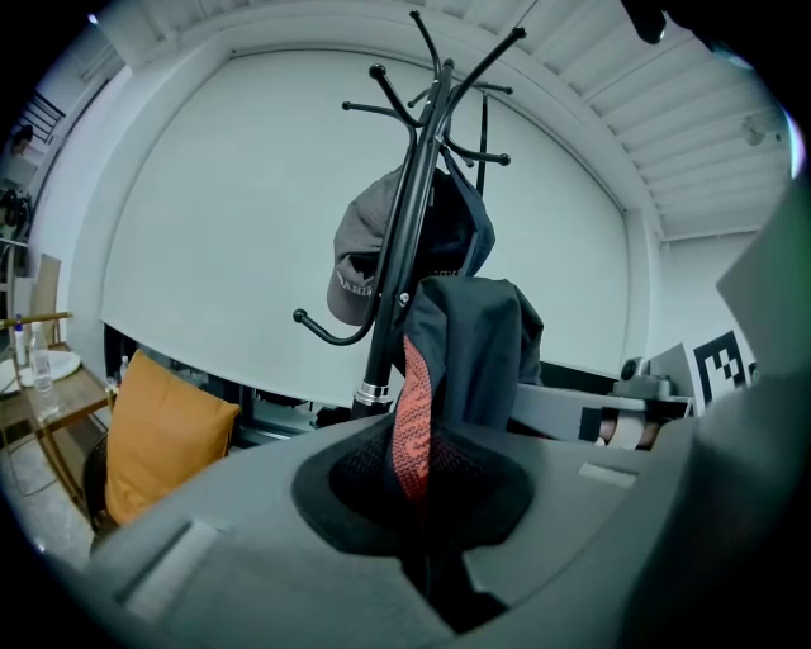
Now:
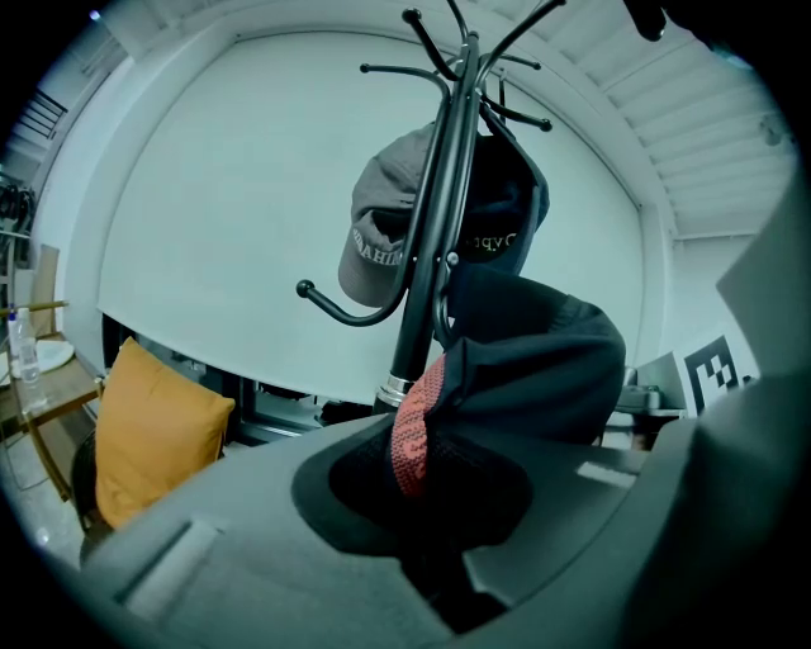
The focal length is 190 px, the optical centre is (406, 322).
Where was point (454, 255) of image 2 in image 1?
[405, 295]
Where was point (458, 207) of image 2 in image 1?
[410, 253]
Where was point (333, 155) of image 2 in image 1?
[323, 180]
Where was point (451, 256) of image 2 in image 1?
[403, 296]
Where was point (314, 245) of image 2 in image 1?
[307, 265]
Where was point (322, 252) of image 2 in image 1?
[314, 272]
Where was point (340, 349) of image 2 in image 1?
[332, 359]
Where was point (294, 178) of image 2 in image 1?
[288, 202]
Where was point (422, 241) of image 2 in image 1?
[385, 280]
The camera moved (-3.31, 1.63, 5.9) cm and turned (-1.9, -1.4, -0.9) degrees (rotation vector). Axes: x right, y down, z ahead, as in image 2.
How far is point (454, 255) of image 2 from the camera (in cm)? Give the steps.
Match in image 1: (405, 295)
Lens distortion: small
Without the rotation = (405, 295) rotated by (1.9, 1.4, 0.9) degrees = (410, 289)
Disparity in x = 410 - 454 = -44 px
Pixels from centre = 410 - 406 = 4 px
Depth = (focal length * move right - pixels from centre * move ahead) / disparity = (190 * (-3.31) - 4 * 5.9) / (-44) = (-628.9 - 23.6) / (-44) = -652.5 / (-44) = 14.8 cm
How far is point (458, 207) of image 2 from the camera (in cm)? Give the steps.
Match in image 1: (410, 253)
Lens distortion: too large to triangulate
Estimated depth: about 14.9 cm
